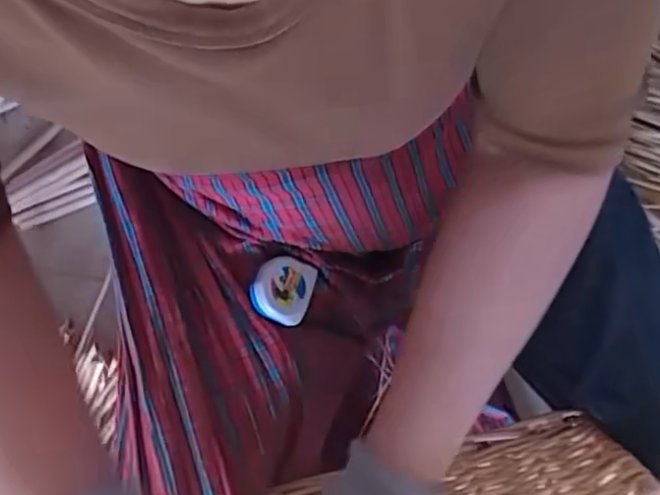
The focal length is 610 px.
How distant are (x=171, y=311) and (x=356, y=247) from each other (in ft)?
0.506

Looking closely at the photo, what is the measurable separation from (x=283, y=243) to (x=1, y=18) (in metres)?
0.314

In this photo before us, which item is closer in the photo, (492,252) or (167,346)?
(492,252)

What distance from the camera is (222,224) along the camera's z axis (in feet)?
1.695

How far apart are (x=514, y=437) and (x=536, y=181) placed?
0.969 ft

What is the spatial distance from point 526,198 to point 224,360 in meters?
0.270

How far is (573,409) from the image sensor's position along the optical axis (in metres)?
0.544

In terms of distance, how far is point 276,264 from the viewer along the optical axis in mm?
511

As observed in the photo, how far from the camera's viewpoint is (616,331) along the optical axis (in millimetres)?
481

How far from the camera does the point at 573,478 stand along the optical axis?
480 millimetres

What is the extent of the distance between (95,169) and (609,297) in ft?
1.384

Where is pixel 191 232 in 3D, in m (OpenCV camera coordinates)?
(-0.113, -0.013, 0.507)

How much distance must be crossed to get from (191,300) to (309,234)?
0.350 ft

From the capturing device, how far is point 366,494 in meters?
0.338

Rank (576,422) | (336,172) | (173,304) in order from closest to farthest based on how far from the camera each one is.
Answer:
(336,172)
(173,304)
(576,422)

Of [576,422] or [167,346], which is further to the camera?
[576,422]

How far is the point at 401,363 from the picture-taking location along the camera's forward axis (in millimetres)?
369

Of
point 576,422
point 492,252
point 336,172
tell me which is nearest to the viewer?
point 492,252

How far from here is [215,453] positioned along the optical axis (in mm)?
465

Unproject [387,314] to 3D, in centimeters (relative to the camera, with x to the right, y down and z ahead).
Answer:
(5.7, 6.5, 60.8)

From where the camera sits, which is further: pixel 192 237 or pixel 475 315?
pixel 192 237

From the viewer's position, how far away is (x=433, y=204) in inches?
19.74

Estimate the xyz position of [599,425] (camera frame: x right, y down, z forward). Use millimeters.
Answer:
(223, 146, 510)
